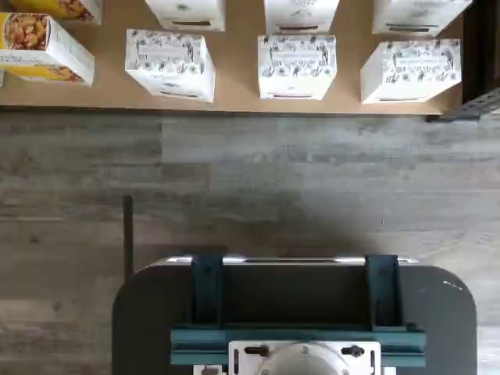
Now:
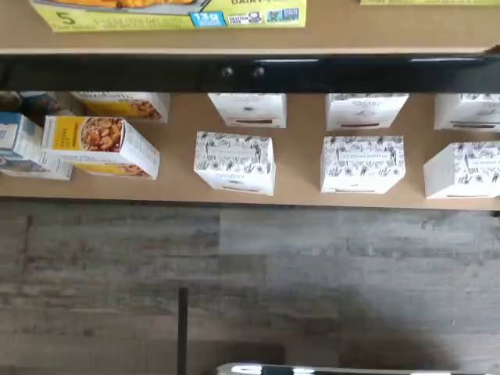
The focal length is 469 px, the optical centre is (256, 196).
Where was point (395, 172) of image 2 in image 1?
[327, 72]
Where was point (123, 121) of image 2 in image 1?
[47, 17]
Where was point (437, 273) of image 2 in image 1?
[371, 176]
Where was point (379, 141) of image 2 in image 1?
[311, 40]
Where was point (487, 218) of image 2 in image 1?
[420, 123]
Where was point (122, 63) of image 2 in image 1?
out of view
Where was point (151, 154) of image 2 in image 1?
[84, 56]
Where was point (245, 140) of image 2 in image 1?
[177, 38]
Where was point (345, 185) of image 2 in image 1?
[282, 88]
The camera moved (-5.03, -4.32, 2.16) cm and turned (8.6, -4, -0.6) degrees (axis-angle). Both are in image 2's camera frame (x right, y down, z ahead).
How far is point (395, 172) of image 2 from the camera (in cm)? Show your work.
Match in image 1: (327, 72)
Lens distortion: small
Corrected for the turn = (327, 72) rotated by (-8.6, 4, 0.6) degrees = (359, 145)
Parallax in x = 359 - 395 = -36 px
Pixels from centre = 359 - 256 = 103 px
Depth = (focal length × move right - pixels from centre × move ahead) / parallax = (469 × (-5.03) - 103 × 2.16) / (-36) = (-2359.07 - 222.48) / (-36) = -2581.55 / (-36) = 71.7 cm
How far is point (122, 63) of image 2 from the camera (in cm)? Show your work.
Match in image 1: out of view, so can't triangulate
Depth by eye ≈ 30.3 cm
